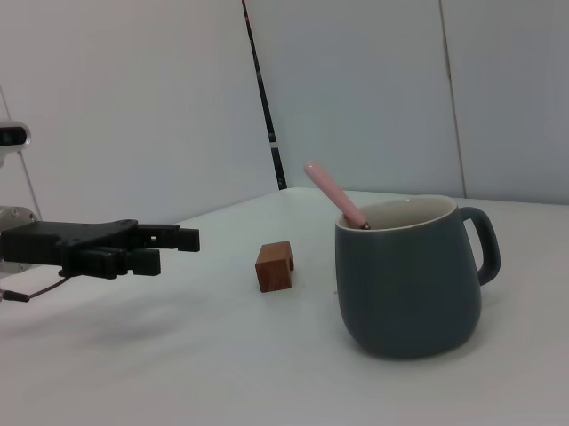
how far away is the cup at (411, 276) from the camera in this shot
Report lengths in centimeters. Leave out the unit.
32
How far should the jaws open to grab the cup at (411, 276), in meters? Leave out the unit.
0.12
